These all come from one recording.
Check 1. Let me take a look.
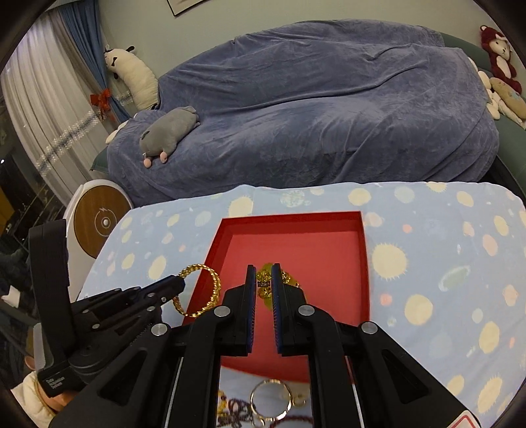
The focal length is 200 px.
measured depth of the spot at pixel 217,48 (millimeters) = 1001
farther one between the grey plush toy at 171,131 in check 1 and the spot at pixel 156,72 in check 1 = spot at pixel 156,72 in check 1
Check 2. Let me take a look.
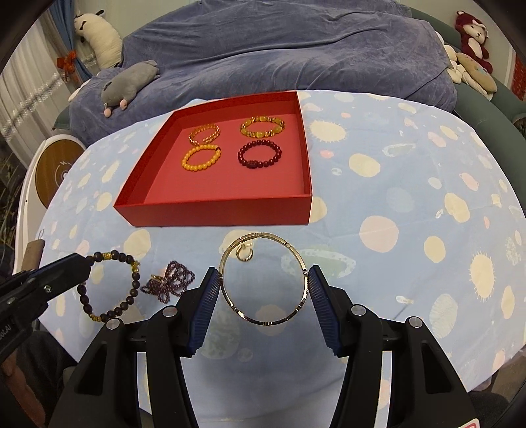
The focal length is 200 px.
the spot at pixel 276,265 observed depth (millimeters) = 201
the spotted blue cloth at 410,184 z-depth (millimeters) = 225
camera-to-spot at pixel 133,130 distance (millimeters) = 453
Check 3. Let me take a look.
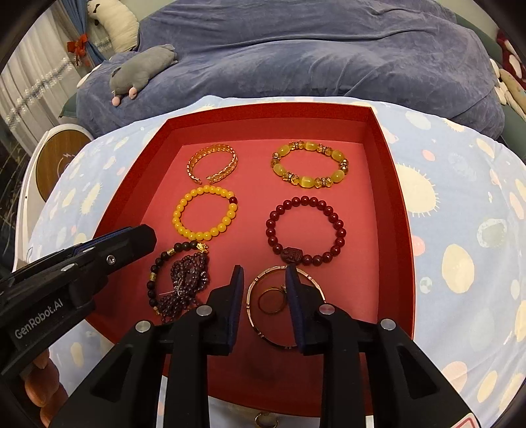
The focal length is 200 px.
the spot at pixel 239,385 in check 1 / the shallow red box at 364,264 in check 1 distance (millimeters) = 242
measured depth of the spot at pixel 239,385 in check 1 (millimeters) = 215
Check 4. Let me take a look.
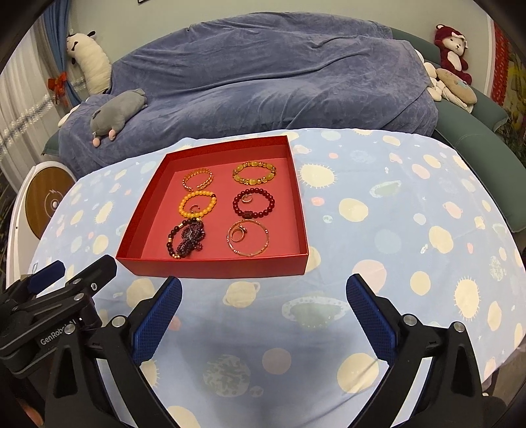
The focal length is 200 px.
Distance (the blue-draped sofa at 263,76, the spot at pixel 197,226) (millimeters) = 1101
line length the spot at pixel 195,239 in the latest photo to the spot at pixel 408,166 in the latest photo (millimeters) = 429
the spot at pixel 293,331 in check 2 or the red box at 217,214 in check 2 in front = spot at pixel 293,331 in check 2
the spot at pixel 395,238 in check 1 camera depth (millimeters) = 290
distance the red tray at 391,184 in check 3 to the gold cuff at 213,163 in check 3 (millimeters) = 185
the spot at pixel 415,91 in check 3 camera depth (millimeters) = 467
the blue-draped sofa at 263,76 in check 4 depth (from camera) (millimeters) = 971
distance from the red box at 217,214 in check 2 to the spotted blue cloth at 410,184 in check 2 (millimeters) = 256
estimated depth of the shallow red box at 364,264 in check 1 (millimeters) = 245
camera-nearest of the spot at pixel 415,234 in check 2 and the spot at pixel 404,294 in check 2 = spot at pixel 404,294 in check 2
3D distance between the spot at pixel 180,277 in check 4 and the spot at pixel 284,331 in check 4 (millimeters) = 148
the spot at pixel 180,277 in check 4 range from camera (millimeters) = 247
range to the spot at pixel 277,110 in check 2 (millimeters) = 337
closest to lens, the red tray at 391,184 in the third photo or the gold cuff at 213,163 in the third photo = red tray
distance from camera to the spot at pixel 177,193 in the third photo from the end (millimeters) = 276
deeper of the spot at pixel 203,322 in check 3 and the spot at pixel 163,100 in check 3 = spot at pixel 163,100 in check 3
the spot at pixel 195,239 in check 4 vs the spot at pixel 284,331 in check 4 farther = spot at pixel 195,239 in check 4
